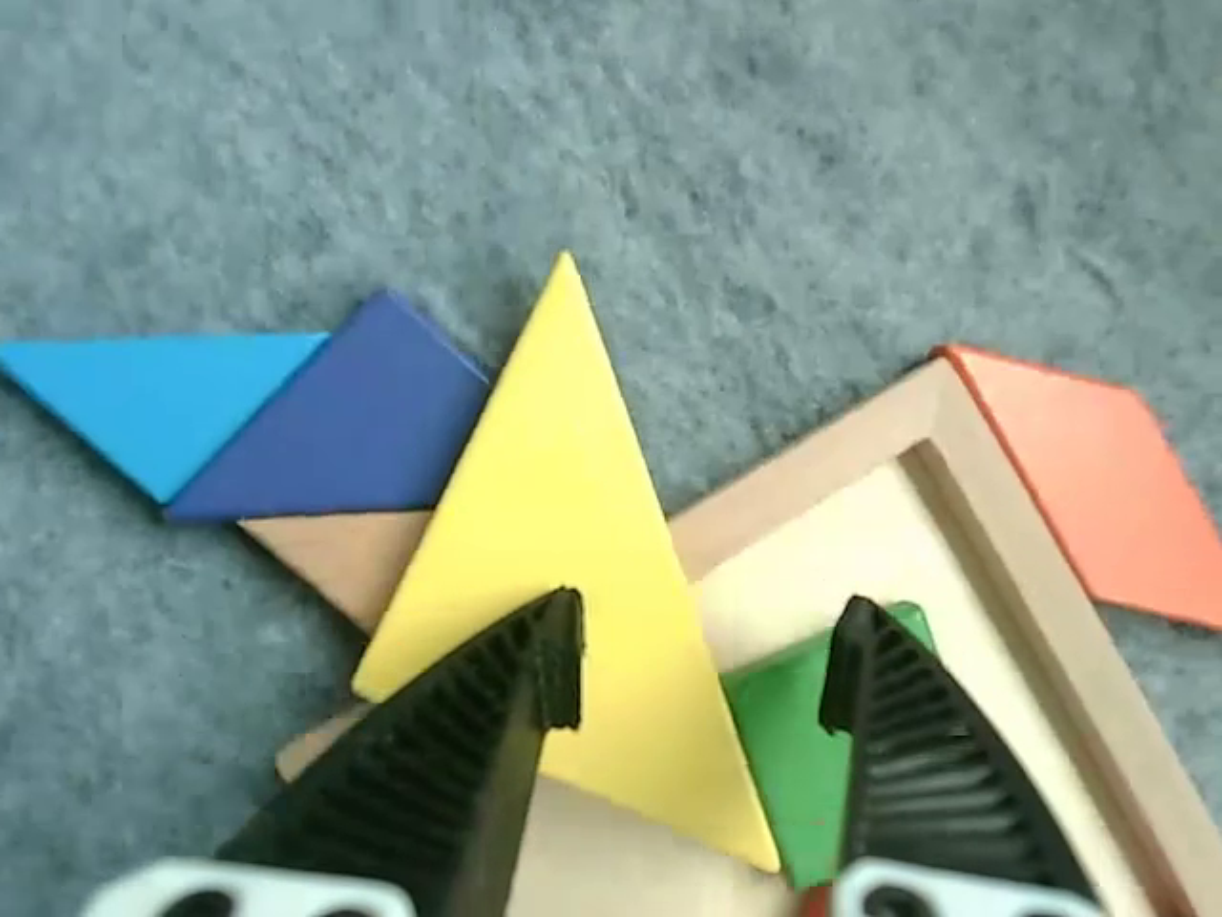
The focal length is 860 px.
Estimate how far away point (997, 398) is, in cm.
13.9
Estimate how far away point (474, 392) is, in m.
0.128
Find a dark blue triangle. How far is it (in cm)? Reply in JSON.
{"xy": [367, 430], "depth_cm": 12.6}
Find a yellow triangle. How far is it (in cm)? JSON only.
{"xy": [548, 501], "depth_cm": 12.2}
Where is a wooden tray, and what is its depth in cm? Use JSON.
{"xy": [902, 501], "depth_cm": 14.4}
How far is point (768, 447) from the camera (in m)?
0.144
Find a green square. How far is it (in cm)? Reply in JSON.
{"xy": [799, 763], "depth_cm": 13.2}
